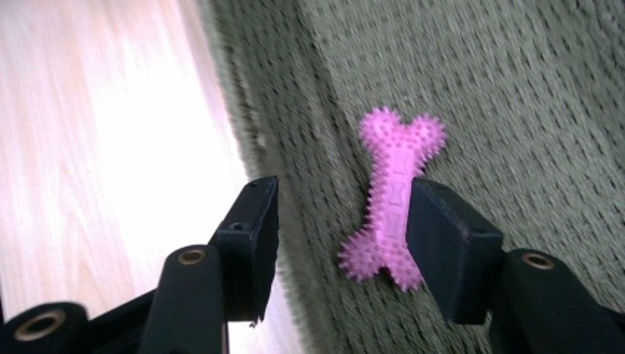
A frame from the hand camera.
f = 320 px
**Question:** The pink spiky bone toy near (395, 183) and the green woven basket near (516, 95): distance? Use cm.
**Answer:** 12.4

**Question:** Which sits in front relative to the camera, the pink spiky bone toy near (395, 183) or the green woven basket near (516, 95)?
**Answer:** pink spiky bone toy

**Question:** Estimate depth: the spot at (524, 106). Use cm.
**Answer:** 23.7

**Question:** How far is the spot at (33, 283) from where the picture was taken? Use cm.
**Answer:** 25.1

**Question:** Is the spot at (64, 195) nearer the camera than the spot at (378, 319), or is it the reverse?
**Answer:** spot at (378, 319)

